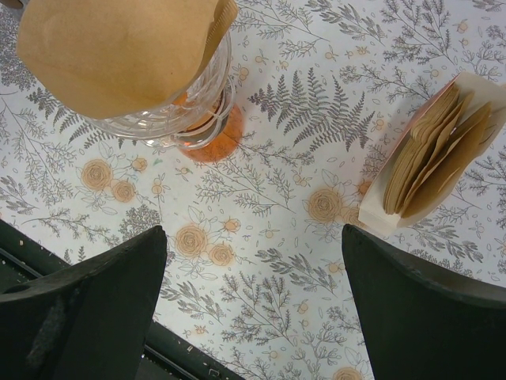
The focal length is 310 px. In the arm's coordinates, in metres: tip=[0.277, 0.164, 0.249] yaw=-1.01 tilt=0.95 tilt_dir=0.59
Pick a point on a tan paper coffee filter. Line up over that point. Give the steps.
Tan paper coffee filter: pixel (111, 58)
Where the gripper would land: (261, 224)
Offset right in the image ≈ -0.069 m
Offset up in the image ≈ 0.084 m
Image right, in the arm's axes = (cos(yaw), sin(yaw)) = (cos(-1.01), sin(-1.01)) = (0.532, -0.847)
Image up, in the arm's axes = (-sin(yaw), cos(yaw)) = (0.847, 0.532)
Move = offset right × image right + offset up × image up = -0.069 × (0.532, -0.847) + 0.084 × (0.847, 0.532) = (0.034, 0.103) m
Target = tip + move = (0.277, 0.164) + (0.034, 0.103) = (0.311, 0.267) m
Length of the move = √(0.034² + 0.103²) = 0.108 m
Lined up already (within 0.02 m)? 0.108 ≥ 0.02, so no
